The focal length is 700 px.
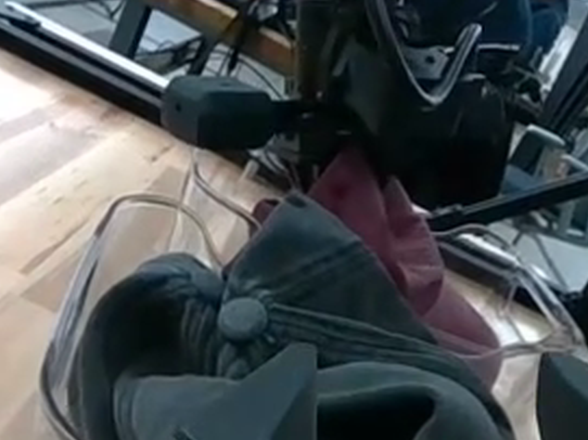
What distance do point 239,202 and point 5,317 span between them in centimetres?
29.6

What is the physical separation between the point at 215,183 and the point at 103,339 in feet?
1.32

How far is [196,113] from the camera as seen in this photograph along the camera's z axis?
1.134 ft

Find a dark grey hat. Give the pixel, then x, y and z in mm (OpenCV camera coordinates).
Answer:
(317, 276), at (11, 23, 288)

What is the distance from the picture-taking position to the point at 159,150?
0.69 m

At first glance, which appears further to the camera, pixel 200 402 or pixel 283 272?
pixel 283 272

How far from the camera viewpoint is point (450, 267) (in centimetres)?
78.5

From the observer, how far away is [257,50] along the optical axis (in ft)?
5.05

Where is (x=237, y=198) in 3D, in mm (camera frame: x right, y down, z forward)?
(-49, -19, 659)

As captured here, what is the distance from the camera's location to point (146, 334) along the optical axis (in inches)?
11.05

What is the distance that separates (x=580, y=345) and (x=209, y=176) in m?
0.43

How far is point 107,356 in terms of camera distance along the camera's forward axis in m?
0.27

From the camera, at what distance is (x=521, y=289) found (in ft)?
2.65

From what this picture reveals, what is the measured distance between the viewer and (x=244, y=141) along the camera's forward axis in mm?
361

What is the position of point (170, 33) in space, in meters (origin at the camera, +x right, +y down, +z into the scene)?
(-0.294, -0.453, 1.796)

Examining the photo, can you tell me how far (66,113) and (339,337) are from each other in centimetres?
48.7

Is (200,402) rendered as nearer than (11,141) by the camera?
Yes

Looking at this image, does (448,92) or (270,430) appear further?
(448,92)
